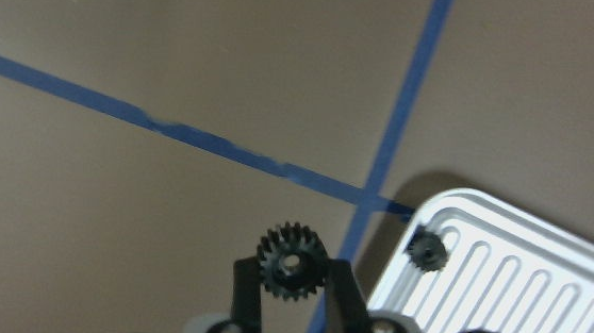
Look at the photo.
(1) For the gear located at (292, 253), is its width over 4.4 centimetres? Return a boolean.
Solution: false
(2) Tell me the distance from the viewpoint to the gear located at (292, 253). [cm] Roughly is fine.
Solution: 15 centimetres
